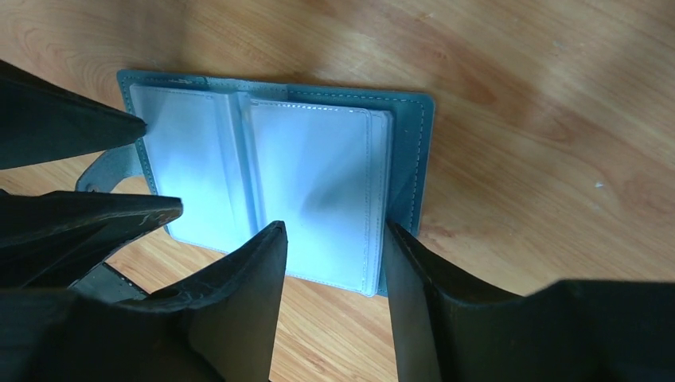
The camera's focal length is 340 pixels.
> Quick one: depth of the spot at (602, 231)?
~4.8in
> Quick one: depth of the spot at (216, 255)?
~8.7in
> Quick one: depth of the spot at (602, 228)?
~4.8in
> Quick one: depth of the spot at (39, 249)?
~4.5in
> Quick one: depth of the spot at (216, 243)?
~7.8in
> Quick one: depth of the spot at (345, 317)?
~7.9in
